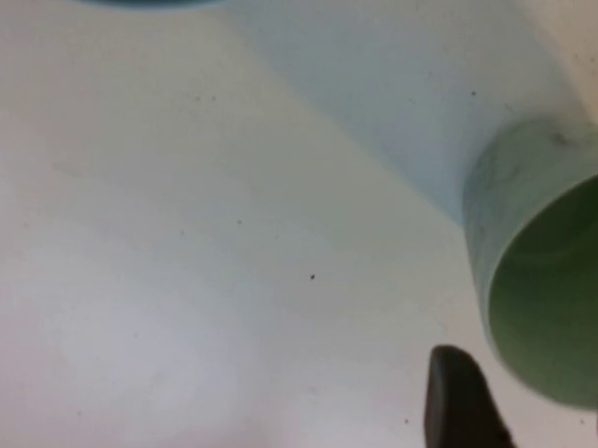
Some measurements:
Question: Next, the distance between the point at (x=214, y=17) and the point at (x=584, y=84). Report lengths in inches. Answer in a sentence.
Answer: A straight line from the point at (x=214, y=17) to the point at (x=584, y=84) would be 5.2 inches long.

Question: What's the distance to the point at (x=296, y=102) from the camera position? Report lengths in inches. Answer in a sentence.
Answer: The camera is separated from the point at (x=296, y=102) by 8.7 inches.

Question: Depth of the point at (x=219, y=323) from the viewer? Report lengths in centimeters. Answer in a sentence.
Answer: Looking through the camera, the point at (x=219, y=323) is about 26.3 centimeters away.

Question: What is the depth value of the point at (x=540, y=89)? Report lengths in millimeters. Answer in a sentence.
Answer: The depth of the point at (x=540, y=89) is 216 millimeters.

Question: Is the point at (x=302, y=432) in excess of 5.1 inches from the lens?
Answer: yes

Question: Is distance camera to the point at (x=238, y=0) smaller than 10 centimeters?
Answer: no

